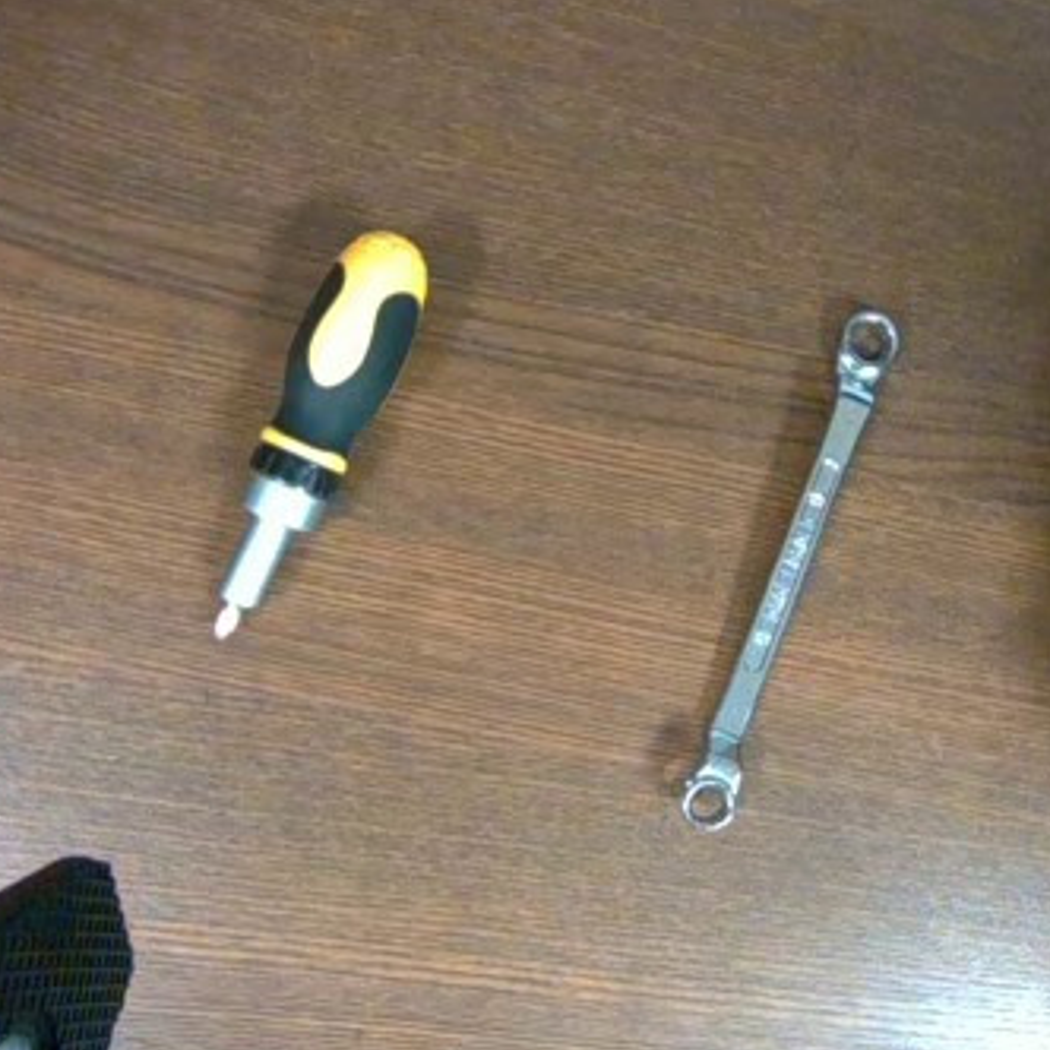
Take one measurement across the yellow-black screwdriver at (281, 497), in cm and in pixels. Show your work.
True size: about 12.1 cm
Edge pixels: (218, 638), (400, 238)
Size in pixels = sqrt((400 - 218)^2 + (638 - 238)^2) = 439 px
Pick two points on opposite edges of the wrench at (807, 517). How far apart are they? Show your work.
True size: about 17.0 cm
Edge pixels: (699, 827), (879, 314)
Size in pixels = sqrt((879 - 699)^2 + (827 - 314)^2) = 544 px
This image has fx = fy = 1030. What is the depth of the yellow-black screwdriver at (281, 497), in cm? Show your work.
Depth = focal length * true size / size in pixels = 1030 * 12.1 / 439 = 28.4 cm
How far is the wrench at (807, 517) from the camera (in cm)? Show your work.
Depth = focal length * true size / size in pixels = 1030 * 17.0 / 544 = 32.2 cm
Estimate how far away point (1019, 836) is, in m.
0.325
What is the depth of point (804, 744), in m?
0.316
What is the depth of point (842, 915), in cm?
31.5
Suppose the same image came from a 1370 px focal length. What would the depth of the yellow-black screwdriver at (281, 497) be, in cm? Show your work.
Depth = focal length * true size / size in pixels = 1370 * 12.1 / 439 = 37.8 cm
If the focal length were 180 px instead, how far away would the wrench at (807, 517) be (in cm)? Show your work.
Depth = focal length * true size / size in pixels = 180 * 17.0 / 544 = 5.6 cm
